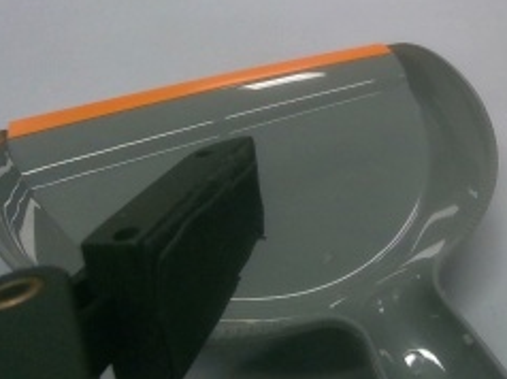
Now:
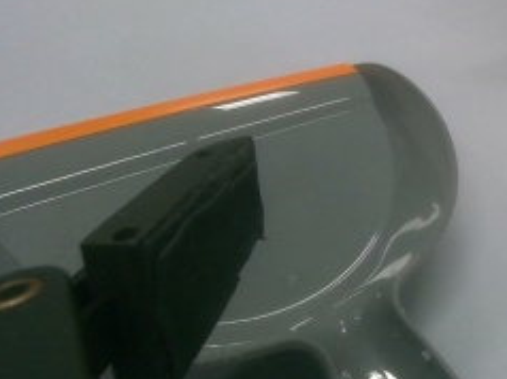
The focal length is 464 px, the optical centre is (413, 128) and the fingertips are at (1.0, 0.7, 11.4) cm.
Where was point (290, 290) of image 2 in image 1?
[326, 269]
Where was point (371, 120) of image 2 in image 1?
[405, 101]
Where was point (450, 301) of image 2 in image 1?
[489, 286]
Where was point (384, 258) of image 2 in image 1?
[420, 241]
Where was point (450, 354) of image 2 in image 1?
[490, 338]
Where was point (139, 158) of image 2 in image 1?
[171, 135]
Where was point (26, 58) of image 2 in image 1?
[67, 34]
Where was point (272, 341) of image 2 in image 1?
[309, 318]
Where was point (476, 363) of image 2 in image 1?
out of view
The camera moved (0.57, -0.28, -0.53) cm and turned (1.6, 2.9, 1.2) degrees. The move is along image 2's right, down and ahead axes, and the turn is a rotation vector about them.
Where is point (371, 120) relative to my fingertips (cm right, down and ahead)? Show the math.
Match in image 1: (405, 101)
Lens distortion: small
Corrected for the turn = (405, 101) rotated by (-1.6, -2.9, -1.2) degrees = (381, 114)
Disparity in x = 381 − 371 = 10 px
Pixels from centre = 381 − 413 = -32 px
Depth = (focal length × move right − pixels from centre × move ahead) ÷ disparity = (464 × 0.57 − (-32) × (-0.53)) ÷ 10 = (264.48 − 16.96) ÷ 10 = 247.52 ÷ 10 = 24.8 cm
Right of the camera = (x − centre x) × depth ÷ focal length = (371 − 413) × 24.8 ÷ 464 = -2.2 cm
Down from the camera = (y − centre y) × depth ÷ focal length = (120 − 128) × 24.8 ÷ 464 = -0.4 cm
Offset = (right, down, depth) − fingertips = (-2.2, -0.4, 24.8) − (1.0, 0.7, 11.4) = (-3.2, -1.1, 13.4) cm
Is that point where the fingertips would close? no
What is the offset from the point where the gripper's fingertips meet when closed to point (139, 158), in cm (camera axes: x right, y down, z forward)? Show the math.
Match in image 1: (171, 135)
Lens distortion: small
Corrected for the turn = (171, 135) rotated by (-1.6, -2.9, -1.2) degrees = (140, 154)
Disparity in y = 154 − 158 = -4 px, too small to triangulate
Estimated depth ≈ 19.7 cm
Right of the camera = (x − centre x) × depth ÷ focal length = (139 − 413) × 19.7 ÷ 464 = -11.6 cm
Down from the camera = (y − centre y) × depth ÷ focal length = (158 − 128) × 19.7 ÷ 464 = 1.3 cm
Offset = (right, down, depth) − fingertips = (-11.6, 1.3, 19.7) − (1.0, 0.7, 11.4) = (-12.6, 0.6, 8.3) cm
Is that point where the fingertips would close? no
